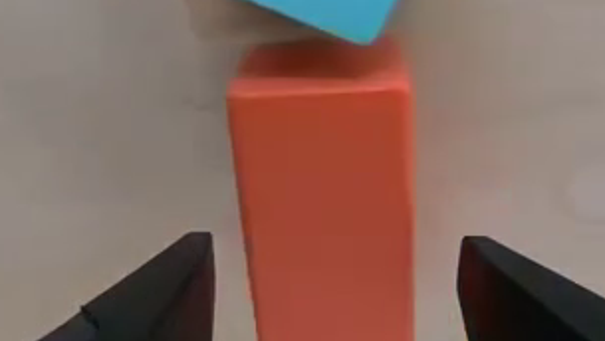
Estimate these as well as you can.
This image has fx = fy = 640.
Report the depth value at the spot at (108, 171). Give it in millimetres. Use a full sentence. The range from the camera to the spot at (108, 171) is 144 millimetres.
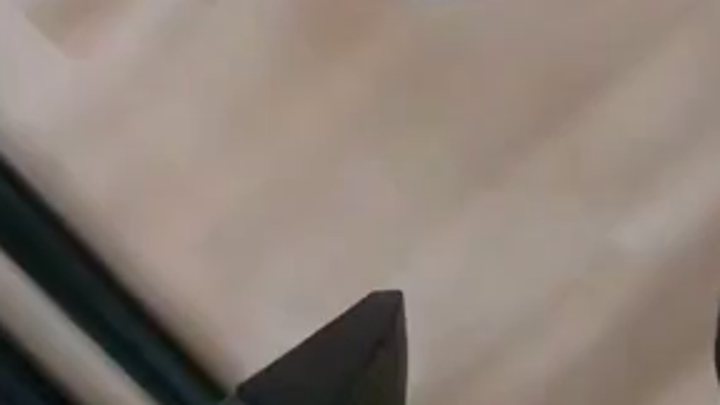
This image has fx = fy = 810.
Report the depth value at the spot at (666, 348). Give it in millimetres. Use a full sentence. The range from the camera to the spot at (666, 348) is 342 millimetres.
